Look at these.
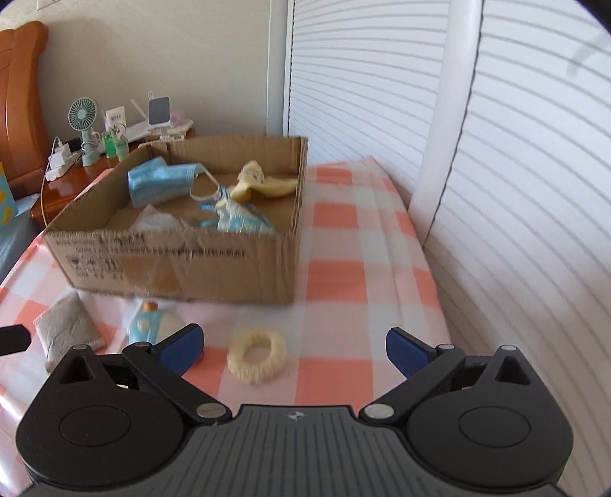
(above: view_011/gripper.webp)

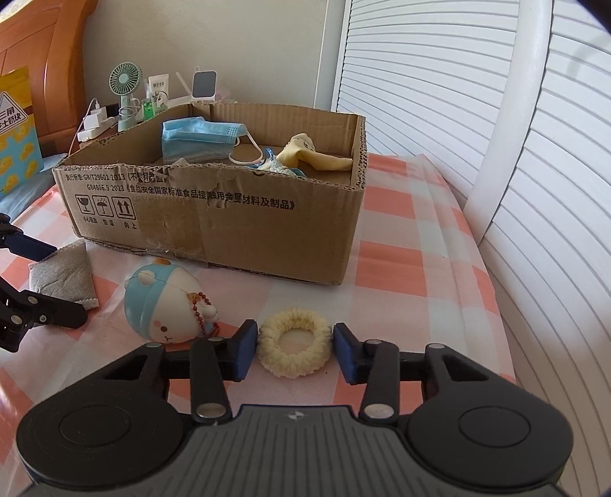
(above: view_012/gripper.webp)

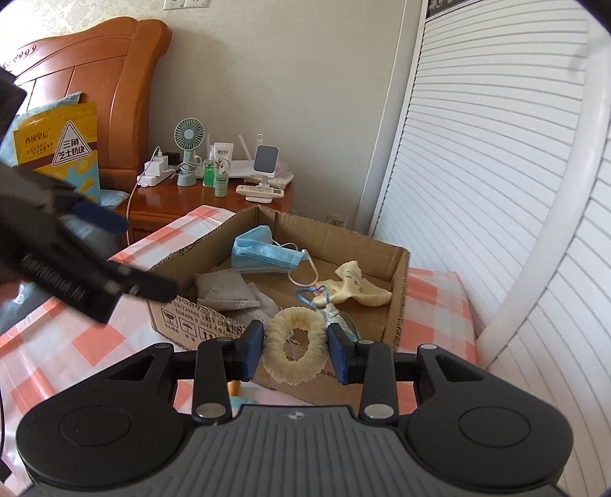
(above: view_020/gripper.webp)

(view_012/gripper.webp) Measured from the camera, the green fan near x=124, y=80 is 57.8 centimeters away.
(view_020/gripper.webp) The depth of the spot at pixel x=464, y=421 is 4.5 centimeters.
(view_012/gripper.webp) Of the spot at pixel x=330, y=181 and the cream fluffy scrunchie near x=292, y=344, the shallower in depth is the cream fluffy scrunchie near x=292, y=344.
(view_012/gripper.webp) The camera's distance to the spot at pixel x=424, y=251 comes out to 23.6 centimeters.
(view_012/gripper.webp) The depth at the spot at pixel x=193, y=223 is 17.8 centimeters.
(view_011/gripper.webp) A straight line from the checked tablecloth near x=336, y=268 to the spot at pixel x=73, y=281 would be 28.2 centimeters long.
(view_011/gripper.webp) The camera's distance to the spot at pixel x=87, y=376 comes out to 6.6 centimeters.
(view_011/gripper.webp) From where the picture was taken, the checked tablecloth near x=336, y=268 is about 28.0 centimeters away.
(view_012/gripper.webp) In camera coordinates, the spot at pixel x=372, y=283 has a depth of 20.3 centimeters.
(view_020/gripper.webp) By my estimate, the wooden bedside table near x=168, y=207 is 69.0 centimeters from the camera.
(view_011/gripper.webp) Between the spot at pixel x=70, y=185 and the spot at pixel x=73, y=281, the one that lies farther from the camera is the spot at pixel x=70, y=185.
